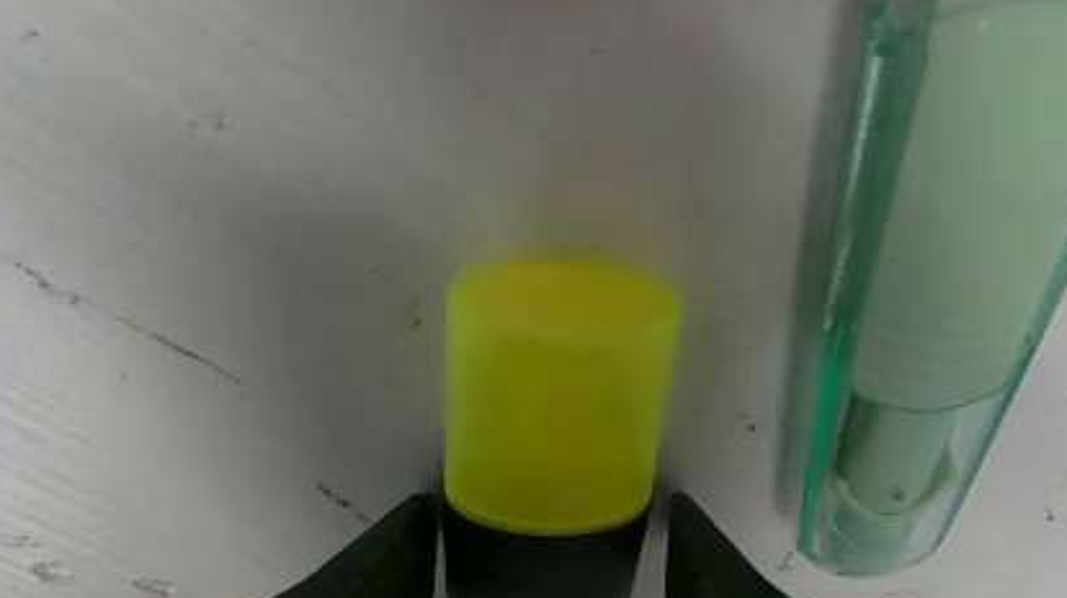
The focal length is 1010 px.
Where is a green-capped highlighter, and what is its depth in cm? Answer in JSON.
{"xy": [1011, 76], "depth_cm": 9.4}
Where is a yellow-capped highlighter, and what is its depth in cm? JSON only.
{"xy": [557, 346], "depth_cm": 11.1}
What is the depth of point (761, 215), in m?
0.114
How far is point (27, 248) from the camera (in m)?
0.117
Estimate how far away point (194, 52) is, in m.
0.101
